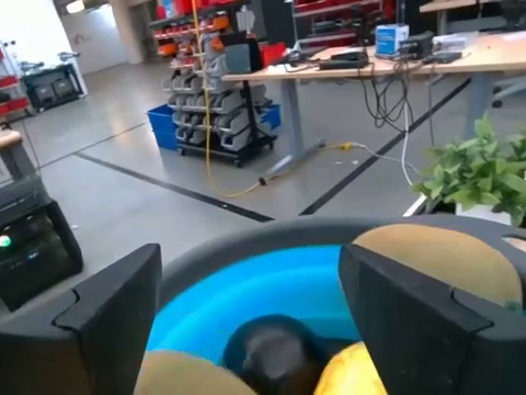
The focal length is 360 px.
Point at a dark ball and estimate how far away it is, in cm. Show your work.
Pixel: (267, 346)
Opposite edges: (225, 354), (323, 354)
Size in pixels = 323 - 225 = 98 px
Physical size ≈ 5.0 cm
Depth = focal length × physical size / size in pixels = 360 × 5.0 / 98 = 18.4 cm
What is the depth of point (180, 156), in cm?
350.9
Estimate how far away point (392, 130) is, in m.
2.923
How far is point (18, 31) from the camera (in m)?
4.996
